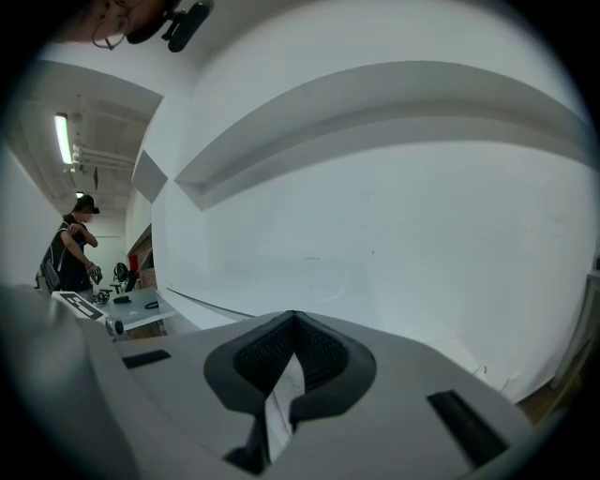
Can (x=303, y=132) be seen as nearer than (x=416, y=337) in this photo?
No

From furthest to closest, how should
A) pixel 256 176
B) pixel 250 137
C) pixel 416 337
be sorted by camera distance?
1. pixel 256 176
2. pixel 250 137
3. pixel 416 337

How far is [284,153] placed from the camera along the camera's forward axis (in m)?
0.45

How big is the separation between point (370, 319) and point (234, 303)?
53.9 cm

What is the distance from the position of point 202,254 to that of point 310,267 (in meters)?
0.58

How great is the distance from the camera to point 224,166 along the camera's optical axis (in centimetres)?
55.9

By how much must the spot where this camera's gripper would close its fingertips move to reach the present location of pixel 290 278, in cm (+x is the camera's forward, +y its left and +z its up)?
(34.6, 2.3, -7.5)

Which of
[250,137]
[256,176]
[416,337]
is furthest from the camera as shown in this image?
[256,176]

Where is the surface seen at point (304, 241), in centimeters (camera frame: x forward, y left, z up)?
(43.1, -1.5, -0.5)

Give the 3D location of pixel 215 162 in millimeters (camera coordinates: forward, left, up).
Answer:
(511, 361, 332)

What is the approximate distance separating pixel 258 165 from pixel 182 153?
0.40 metres

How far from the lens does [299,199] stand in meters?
0.43

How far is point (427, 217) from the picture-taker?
0.952 ft

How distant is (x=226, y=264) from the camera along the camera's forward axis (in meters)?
0.58

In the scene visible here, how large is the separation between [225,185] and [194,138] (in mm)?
252

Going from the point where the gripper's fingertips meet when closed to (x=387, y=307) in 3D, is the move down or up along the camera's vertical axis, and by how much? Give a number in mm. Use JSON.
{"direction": "down", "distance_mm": 135}

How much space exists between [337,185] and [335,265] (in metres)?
0.23

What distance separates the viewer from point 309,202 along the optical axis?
422 mm

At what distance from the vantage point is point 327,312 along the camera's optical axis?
0.40m

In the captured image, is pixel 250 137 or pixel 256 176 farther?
pixel 256 176

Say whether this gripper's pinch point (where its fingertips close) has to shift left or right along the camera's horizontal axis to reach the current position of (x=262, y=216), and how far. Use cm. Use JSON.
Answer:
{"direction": "left", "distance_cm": 12.3}

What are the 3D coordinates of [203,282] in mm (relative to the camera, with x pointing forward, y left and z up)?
(625, 485, -217)

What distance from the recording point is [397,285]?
1.060ft

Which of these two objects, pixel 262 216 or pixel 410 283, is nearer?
pixel 410 283

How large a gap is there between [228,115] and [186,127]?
1.335ft

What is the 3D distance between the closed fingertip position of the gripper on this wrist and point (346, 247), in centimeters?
30.9

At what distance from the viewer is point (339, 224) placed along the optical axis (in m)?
0.39
